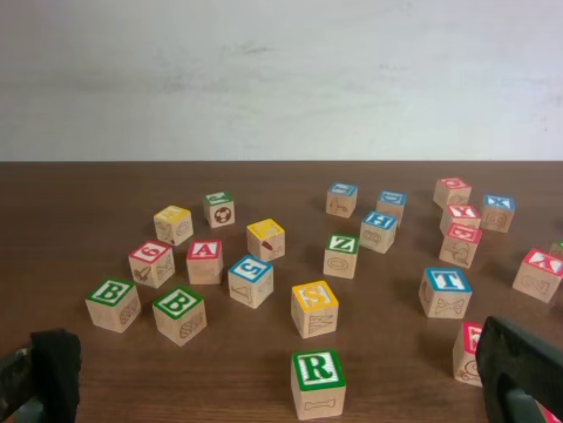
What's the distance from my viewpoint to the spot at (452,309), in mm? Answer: 323 mm
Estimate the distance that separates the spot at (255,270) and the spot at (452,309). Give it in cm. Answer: 16.9 cm
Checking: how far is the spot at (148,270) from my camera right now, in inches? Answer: 13.8 in
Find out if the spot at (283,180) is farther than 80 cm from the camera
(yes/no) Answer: no
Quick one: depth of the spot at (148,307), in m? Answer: 0.336 m
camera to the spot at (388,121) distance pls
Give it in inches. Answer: 23.1 in
